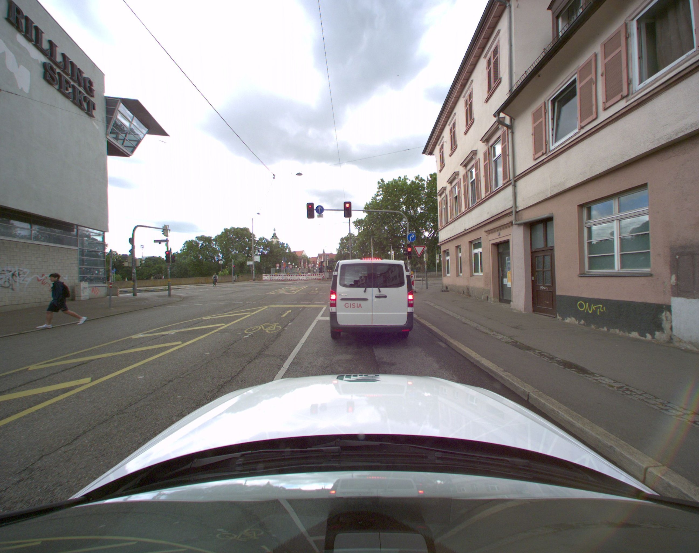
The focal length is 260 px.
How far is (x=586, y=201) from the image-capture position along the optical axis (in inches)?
261

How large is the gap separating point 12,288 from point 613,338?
23545 mm

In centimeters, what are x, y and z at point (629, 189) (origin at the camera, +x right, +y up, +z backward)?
(597, 182, -567)

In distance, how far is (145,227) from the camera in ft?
75.4

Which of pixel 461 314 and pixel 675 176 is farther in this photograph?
pixel 461 314

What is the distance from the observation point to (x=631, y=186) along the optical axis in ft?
18.0

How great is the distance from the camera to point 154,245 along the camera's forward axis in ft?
59.1

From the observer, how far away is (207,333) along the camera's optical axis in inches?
266

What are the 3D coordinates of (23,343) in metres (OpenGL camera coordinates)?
(-8.25, -1.68, -6.52)

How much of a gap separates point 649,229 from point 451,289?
12.1 m

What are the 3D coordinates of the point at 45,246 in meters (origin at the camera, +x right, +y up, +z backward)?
(-17.36, 1.59, -14.67)

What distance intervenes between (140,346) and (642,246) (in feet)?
35.8

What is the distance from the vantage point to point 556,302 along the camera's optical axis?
7722 millimetres

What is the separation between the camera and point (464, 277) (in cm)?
1480

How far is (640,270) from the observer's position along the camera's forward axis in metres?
5.52

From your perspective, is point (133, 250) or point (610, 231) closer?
point (610, 231)

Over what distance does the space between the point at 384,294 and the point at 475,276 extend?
9589mm

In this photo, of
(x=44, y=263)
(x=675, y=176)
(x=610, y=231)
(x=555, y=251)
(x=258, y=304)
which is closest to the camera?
(x=675, y=176)

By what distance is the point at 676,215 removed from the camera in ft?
15.6

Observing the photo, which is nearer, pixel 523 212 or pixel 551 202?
pixel 551 202

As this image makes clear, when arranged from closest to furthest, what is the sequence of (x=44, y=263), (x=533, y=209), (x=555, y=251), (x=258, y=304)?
(x=555, y=251) < (x=533, y=209) < (x=258, y=304) < (x=44, y=263)

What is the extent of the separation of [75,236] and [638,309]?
2660cm

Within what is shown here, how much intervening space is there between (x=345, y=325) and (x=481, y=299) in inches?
362
